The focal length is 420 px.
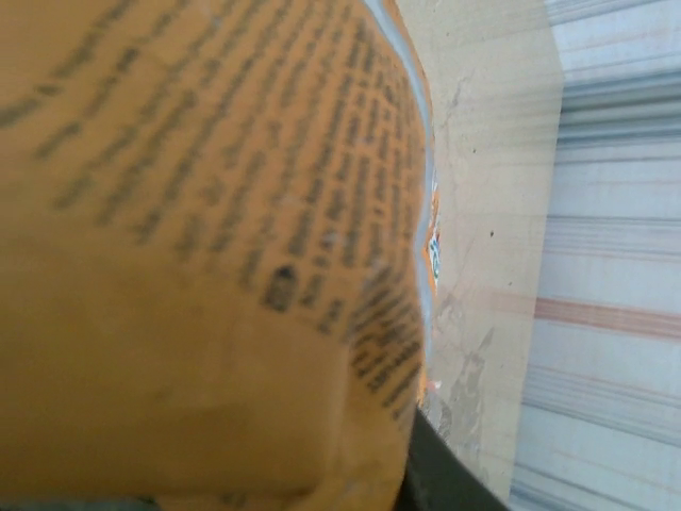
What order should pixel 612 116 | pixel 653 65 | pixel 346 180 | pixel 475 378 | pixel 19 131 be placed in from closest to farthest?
pixel 19 131 → pixel 346 180 → pixel 475 378 → pixel 653 65 → pixel 612 116

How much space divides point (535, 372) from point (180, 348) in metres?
0.549

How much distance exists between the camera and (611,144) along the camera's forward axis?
508mm

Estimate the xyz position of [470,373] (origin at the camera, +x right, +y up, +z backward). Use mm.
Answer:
(99, -88, -303)

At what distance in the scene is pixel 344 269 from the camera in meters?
0.058

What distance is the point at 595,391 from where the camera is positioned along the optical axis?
0.471m

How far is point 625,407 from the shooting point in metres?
0.453

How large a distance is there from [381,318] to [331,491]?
0.025 meters

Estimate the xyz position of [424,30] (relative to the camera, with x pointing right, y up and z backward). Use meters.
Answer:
(0.044, 0.111, -0.206)

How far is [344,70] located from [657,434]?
0.546m

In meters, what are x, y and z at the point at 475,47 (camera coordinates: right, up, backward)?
(0.088, 0.130, -0.261)

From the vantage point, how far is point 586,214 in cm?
50.9

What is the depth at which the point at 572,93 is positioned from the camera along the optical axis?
0.507m

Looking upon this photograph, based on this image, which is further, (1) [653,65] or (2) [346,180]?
(1) [653,65]

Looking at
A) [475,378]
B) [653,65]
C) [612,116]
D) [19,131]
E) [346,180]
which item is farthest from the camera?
[612,116]

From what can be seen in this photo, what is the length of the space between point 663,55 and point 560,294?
0.277m

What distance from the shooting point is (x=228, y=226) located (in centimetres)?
5.1

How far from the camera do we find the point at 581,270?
1.646 ft

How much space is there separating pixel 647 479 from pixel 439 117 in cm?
46.0

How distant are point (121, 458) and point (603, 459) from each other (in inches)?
21.98

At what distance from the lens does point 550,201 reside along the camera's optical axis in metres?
0.537

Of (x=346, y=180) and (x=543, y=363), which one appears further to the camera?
(x=543, y=363)

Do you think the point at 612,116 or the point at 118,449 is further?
the point at 612,116
